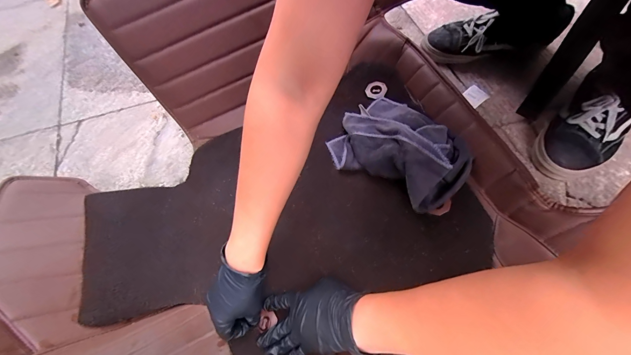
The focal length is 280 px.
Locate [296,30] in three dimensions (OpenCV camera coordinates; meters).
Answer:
(-0.017, -0.127, 0.243)

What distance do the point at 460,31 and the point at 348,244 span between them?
0.47 meters

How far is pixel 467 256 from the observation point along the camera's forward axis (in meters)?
0.40

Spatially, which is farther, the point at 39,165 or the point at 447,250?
the point at 39,165

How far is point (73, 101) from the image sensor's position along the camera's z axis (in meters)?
0.79

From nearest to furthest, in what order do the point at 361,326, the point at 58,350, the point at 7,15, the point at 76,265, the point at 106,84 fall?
the point at 361,326 → the point at 58,350 → the point at 76,265 → the point at 106,84 → the point at 7,15

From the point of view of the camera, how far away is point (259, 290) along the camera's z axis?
36.0cm

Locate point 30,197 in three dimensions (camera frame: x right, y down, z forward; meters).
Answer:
(-0.457, 0.032, 0.448)

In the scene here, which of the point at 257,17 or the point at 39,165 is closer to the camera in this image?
the point at 257,17

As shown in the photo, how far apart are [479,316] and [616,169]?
484 mm

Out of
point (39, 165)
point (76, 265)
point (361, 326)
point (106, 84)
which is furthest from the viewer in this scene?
point (106, 84)

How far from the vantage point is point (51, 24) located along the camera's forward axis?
38.82 inches

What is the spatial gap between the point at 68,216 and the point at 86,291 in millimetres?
149

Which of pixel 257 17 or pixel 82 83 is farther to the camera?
pixel 82 83

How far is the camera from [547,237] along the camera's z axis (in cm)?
36.2

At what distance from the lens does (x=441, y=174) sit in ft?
1.37

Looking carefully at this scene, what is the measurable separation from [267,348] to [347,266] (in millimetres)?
163

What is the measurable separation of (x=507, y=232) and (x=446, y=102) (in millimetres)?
235

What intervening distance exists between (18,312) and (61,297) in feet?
0.14

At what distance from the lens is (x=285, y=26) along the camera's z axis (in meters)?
0.24

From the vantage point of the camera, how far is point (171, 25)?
0.45 meters

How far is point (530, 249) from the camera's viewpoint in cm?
36.7

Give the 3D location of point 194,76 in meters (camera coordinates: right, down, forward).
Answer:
(-0.224, -0.187, 0.516)
